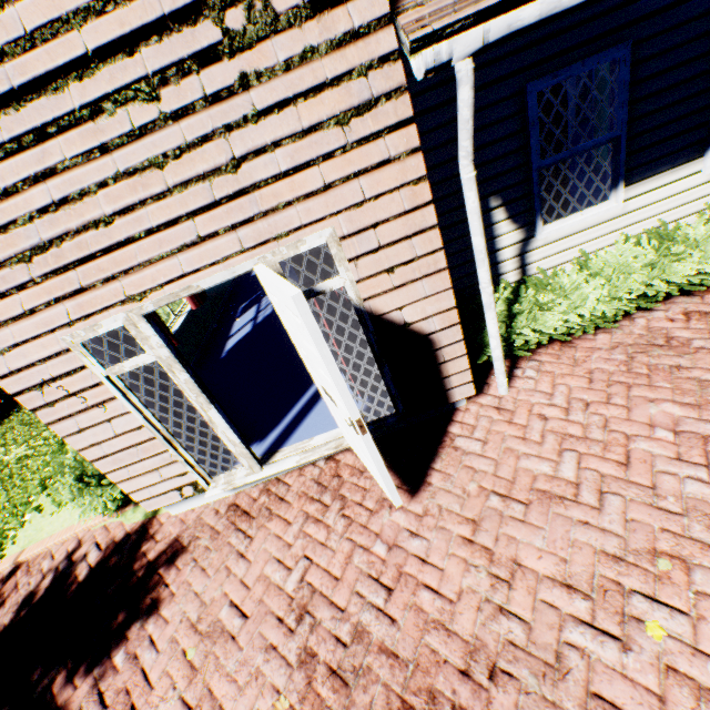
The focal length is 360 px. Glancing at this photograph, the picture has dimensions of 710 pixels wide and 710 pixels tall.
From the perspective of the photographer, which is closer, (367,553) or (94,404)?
(367,553)

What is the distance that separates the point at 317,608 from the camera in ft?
9.84

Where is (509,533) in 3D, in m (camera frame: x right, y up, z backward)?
(1.27, -1.46, -2.91)

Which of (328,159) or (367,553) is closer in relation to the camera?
(328,159)

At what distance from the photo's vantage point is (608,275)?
4.00 meters

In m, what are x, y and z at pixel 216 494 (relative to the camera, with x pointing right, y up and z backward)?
(-1.72, -1.74, -4.43)

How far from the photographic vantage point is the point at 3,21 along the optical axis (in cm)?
204

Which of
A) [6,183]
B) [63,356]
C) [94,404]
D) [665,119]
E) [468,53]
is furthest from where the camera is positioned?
[665,119]

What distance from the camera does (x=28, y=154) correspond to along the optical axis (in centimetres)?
237

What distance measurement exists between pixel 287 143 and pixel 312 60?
0.51 metres

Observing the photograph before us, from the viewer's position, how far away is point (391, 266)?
309 centimetres

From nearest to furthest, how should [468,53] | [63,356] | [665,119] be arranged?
1. [468,53]
2. [63,356]
3. [665,119]

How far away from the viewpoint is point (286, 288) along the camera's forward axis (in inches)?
86.0

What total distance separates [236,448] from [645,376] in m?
4.34

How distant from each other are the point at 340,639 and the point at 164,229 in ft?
11.3

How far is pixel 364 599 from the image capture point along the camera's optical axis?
2.91m

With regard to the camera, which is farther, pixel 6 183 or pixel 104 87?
pixel 6 183

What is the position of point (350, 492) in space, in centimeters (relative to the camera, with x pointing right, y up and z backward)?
(-5, -146, -379)

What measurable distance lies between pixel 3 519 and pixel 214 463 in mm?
4901

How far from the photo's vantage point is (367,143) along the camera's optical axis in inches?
102

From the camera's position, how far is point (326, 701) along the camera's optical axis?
8.17 ft

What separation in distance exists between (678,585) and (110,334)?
16.1 ft

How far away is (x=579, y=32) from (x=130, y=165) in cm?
415
